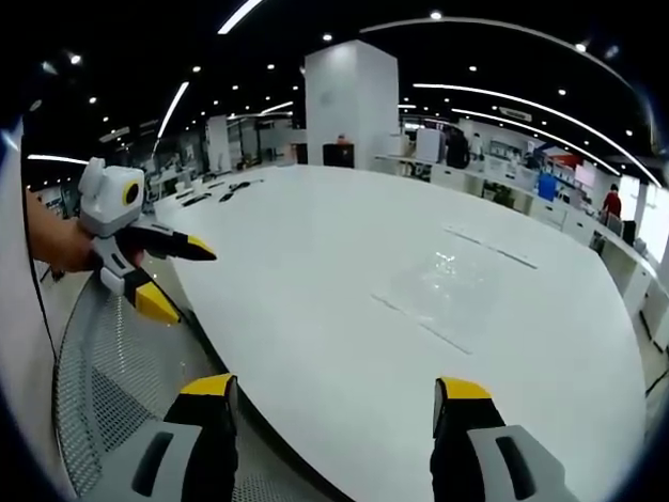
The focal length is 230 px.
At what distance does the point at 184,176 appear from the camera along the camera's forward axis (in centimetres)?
419.1

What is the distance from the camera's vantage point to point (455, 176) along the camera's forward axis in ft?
6.903

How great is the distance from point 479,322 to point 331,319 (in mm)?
217

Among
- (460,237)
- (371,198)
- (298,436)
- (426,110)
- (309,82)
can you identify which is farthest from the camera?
(426,110)

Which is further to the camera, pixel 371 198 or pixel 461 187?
pixel 461 187

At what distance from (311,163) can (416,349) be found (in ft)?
11.663

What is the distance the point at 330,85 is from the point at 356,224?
3.269 metres

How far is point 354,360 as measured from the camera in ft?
0.763

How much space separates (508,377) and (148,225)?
48.7 cm

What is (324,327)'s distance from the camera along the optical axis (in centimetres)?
27.8

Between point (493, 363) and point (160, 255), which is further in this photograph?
point (160, 255)

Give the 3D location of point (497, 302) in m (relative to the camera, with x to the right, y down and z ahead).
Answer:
(0.275, 0.081, 0.302)

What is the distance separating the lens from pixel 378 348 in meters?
0.246

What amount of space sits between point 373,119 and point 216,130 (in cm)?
447.7

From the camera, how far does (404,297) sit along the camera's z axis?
328 mm

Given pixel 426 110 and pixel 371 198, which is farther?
pixel 426 110

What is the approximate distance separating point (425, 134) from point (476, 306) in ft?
8.412

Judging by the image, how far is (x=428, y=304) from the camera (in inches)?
12.18

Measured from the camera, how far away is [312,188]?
952 mm

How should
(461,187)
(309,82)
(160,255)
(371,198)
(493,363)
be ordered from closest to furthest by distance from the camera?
(493,363)
(160,255)
(371,198)
(461,187)
(309,82)

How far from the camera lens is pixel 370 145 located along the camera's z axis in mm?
2863

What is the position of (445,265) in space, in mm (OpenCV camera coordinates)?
(217, 25, 407)

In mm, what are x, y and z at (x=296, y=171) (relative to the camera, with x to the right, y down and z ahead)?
(-250, -534, 1431)
